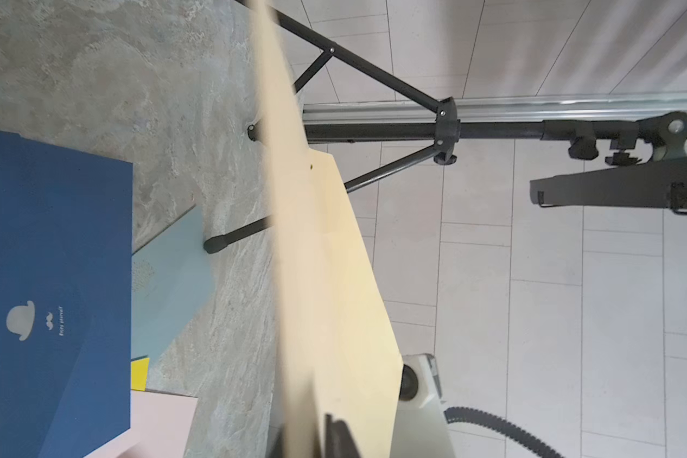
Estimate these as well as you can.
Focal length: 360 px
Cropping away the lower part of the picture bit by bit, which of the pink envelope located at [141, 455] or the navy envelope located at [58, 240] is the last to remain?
the navy envelope
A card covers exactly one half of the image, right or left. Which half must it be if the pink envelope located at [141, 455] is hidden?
left
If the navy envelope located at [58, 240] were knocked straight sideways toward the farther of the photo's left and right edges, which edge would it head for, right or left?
right
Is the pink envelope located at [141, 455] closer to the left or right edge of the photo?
left
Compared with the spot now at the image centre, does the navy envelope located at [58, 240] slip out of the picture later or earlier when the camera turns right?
earlier
